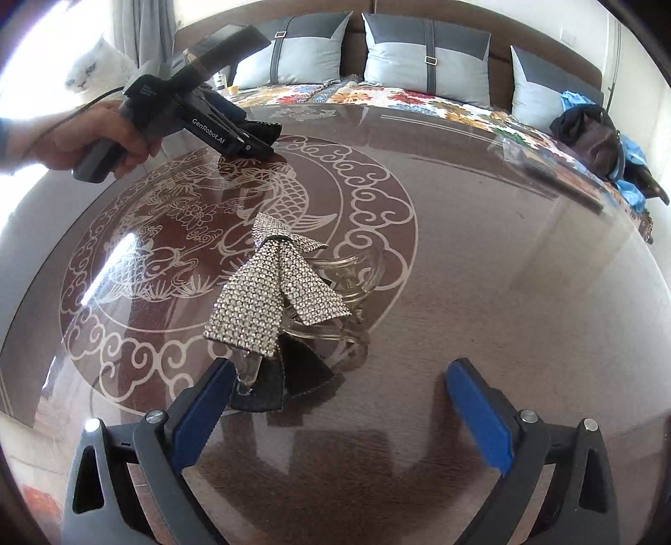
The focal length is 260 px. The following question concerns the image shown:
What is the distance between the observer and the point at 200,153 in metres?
0.275

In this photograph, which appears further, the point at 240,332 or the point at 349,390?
the point at 349,390

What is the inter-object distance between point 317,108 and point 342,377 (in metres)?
0.437

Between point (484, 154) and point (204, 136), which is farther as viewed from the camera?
point (484, 154)

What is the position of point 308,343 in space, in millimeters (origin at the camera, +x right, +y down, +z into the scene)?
(-15, 27, 124)

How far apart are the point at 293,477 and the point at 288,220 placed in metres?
0.159

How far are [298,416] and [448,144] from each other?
34.1 centimetres

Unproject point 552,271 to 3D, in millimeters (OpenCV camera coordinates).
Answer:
(168, -13, 152)

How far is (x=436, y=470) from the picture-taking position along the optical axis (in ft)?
0.281

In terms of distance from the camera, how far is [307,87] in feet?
2.667

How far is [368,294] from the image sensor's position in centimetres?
14.1

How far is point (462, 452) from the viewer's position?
90mm

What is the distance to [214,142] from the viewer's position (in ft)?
0.588

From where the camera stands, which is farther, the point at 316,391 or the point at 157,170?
the point at 157,170

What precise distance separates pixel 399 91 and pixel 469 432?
1.085 metres

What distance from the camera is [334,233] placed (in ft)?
0.557

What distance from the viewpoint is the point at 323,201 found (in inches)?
7.60
